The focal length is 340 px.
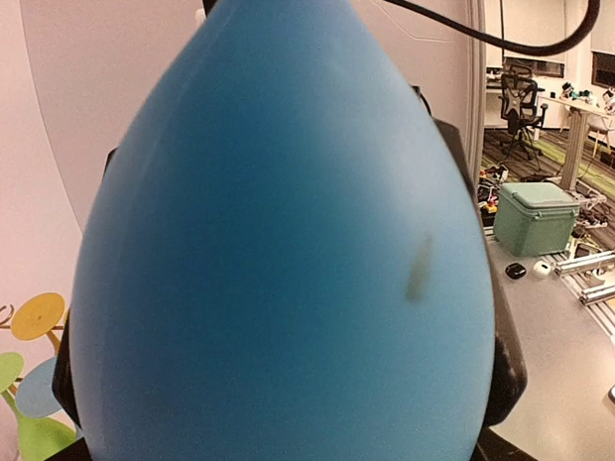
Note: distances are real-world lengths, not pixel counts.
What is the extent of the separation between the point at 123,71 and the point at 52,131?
0.26m

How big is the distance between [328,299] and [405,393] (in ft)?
0.07

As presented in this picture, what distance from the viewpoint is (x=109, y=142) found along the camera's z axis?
691 millimetres

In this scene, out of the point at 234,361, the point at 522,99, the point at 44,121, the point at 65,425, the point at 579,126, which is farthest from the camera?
the point at 522,99

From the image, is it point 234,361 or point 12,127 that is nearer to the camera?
point 234,361

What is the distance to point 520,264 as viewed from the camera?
769 mm

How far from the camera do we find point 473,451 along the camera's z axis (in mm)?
56

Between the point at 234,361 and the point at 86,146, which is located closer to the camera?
the point at 234,361

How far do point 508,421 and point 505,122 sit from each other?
4.41 metres

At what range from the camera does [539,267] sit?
0.73 meters

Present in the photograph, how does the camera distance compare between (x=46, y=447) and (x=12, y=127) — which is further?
(x=12, y=127)

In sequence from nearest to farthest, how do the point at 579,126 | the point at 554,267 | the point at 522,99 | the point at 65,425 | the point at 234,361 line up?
the point at 234,361 < the point at 65,425 < the point at 554,267 < the point at 579,126 < the point at 522,99

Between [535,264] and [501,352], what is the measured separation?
0.91 metres

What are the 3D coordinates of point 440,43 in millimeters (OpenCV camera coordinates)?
(303, -417, 636)

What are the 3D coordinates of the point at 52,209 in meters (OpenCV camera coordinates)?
(-0.639, -0.049, 0.677)

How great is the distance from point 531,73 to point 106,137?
4.60m

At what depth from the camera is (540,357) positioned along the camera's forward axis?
0.53 meters

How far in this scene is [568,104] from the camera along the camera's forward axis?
7.644 feet

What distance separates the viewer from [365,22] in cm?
61.1

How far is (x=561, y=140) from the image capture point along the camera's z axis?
4.09 meters

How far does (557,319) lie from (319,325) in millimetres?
801

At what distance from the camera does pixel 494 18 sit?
10.122ft

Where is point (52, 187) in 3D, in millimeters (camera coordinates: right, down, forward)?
(-646, -105, 681)
